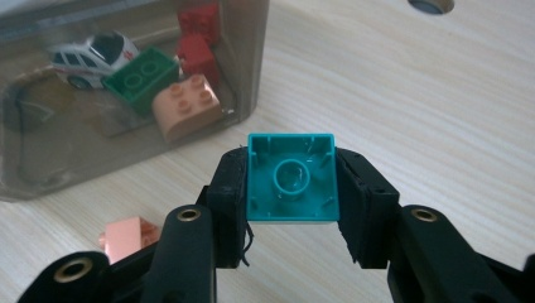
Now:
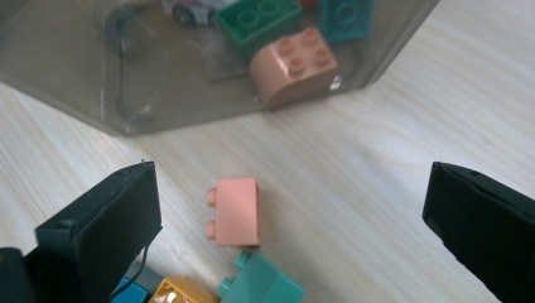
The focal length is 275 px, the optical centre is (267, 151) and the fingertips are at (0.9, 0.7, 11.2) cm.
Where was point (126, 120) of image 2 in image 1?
[30, 184]
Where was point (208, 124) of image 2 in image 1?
[110, 175]
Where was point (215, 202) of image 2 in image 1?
[104, 245]
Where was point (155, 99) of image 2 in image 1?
[57, 160]
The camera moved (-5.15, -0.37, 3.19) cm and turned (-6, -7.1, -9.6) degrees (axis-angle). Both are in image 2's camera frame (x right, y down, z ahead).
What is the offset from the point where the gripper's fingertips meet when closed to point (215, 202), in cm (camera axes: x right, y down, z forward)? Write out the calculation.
Match in image 1: (104, 245)
Lens distortion: small
Corrected for the turn = (104, 245) rotated by (6, 7.1, 9.6) degrees = (141, 186)
Shift in x = 141 - 215 = -74 px
Pixels from centre = 141 - 267 = -126 px
Depth = (focal length · move right - pixels from centre · move ahead) / shift = (275 · (-5.15) - (-126) · 3.19) / (-74) = (-1416.25 - (-401.94)) / (-74) = -1014.31 / (-74) = 13.7 cm
Right of the camera = (x - centre x) · depth / focal length = (215 - 267) · 13.7 / 275 = -2.6 cm
Down from the camera = (y - centre y) · depth / focal length = (202 - 151) · 13.7 / 275 = 2.5 cm
From the fingertips = (right, down, depth) - fingertips = (-2.6, 2.5, 13.7) - (0.9, 0.7, 11.2) = (-3.5, 1.8, 2.5) cm
Between the fingers? no
